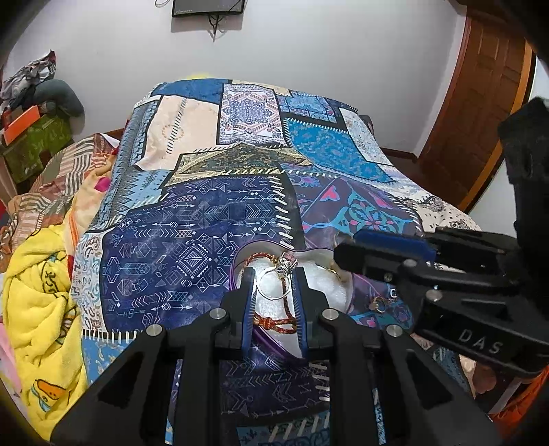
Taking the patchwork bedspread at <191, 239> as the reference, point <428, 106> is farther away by 1254 mm.
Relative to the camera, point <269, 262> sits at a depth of 171 mm.
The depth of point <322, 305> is 86 mm.
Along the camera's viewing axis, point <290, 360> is 138 mm out.
